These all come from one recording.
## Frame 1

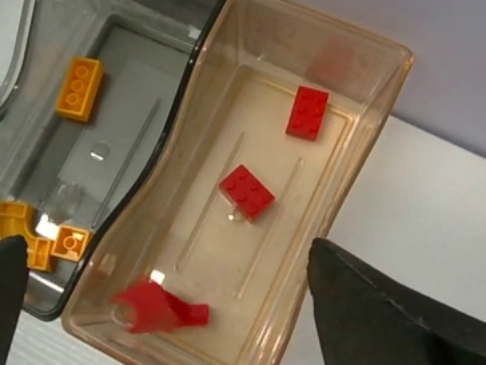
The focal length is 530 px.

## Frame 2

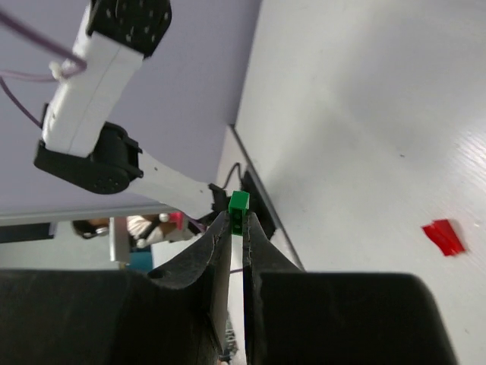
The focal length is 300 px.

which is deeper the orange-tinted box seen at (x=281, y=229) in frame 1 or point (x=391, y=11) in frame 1 The orange-tinted box seen at (x=281, y=229) in frame 1.
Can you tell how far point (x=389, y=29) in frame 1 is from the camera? 22.3 cm.
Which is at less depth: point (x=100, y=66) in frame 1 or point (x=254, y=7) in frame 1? Point (x=254, y=7) in frame 1.
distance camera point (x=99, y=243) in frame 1 20.1 cm.
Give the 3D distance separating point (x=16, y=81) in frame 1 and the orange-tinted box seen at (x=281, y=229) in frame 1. 14.7 cm.
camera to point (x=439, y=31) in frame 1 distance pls 20.9 cm.
